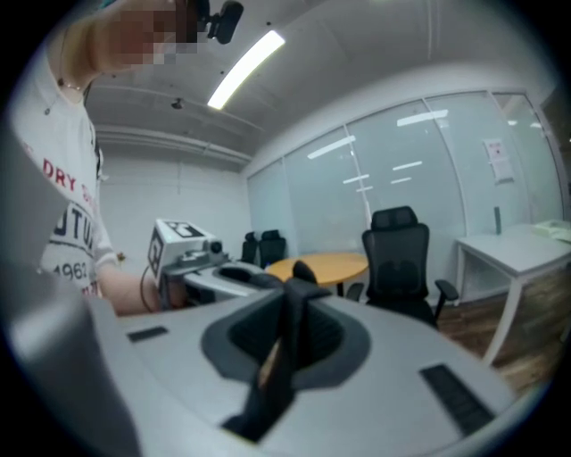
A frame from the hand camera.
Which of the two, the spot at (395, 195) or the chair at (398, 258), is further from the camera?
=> The spot at (395, 195)
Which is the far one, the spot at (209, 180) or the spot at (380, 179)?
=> The spot at (209, 180)
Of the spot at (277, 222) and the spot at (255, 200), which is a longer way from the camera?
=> The spot at (255, 200)
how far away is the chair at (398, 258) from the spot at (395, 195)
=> Roughly 0.71 meters
